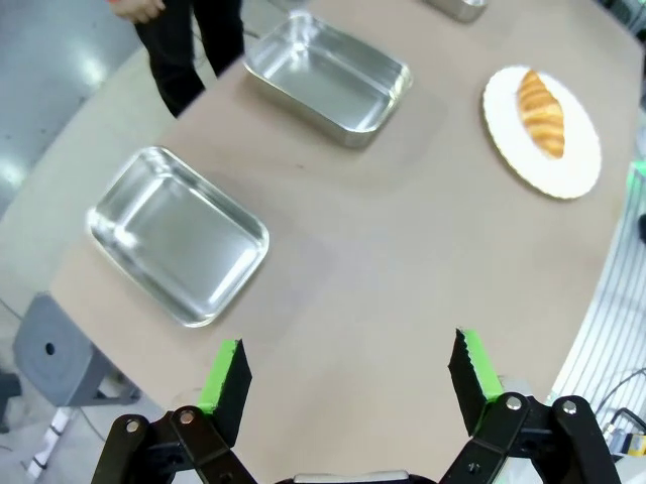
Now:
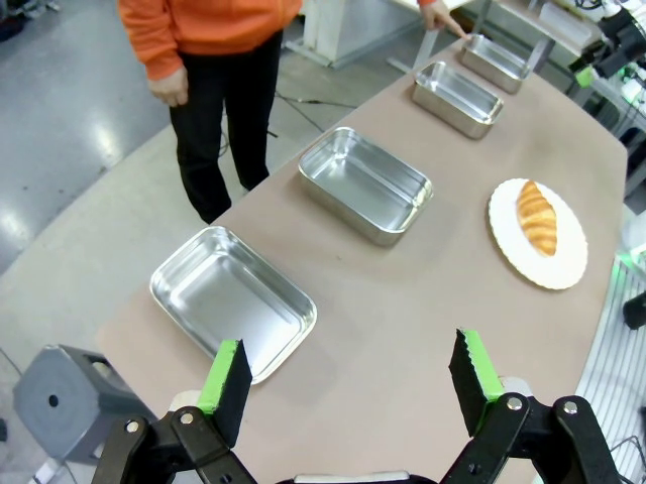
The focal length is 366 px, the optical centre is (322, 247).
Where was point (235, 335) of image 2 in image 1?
[190, 268]
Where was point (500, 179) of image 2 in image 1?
[496, 67]
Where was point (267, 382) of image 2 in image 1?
[223, 319]
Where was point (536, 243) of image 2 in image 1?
[540, 142]
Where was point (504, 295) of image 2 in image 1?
[502, 203]
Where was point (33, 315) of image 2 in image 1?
[30, 260]
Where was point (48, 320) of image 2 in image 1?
[45, 262]
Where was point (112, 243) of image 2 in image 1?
[98, 172]
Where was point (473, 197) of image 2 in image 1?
[465, 87]
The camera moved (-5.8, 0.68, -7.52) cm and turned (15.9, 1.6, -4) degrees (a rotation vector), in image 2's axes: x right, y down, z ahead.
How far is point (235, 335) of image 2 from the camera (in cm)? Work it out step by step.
Same point in image 1: (190, 268)
Lens distortion: too large to triangulate
Estimated depth ≈ 44.5 cm
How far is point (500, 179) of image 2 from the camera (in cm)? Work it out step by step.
Same point in image 1: (496, 67)
Lens distortion: too large to triangulate
Estimated depth ≈ 63.0 cm
